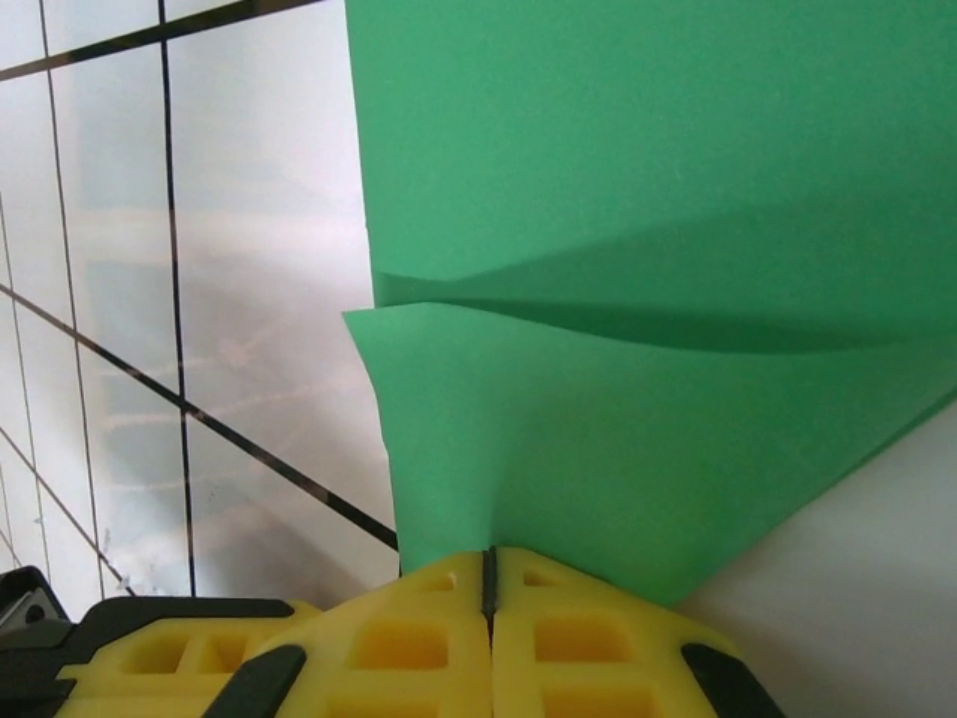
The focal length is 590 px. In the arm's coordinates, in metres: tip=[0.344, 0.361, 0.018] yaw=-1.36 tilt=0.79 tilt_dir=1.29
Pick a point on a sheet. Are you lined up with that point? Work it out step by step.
Sheet: pixel (643, 225)
Going straight down, the gripper lands at: (504, 576)
Offset right in the picture ≈ 0.026 m
Offset up in the picture ≈ 0.053 m
Picture right, in the arm's axes = (cos(yaw), sin(yaw)) = (cos(-1.36), sin(-1.36)) = (0.209, -0.978)
Picture up, in the arm's axes = (-sin(yaw), cos(yaw)) = (0.978, 0.209)
Move = offset right · picture right + offset up · picture up = 0.026 · (0.209, -0.978) + 0.053 · (0.978, 0.209) = (0.057, -0.014) m
New position = tip + move = (0.344, 0.361) + (0.057, -0.014) = (0.401, 0.347) m
Length of the move = √(0.057² + (-0.014)²) = 0.059 m
Lined up (within 0.02 m)? 0.059 ≥ 0.02, so no
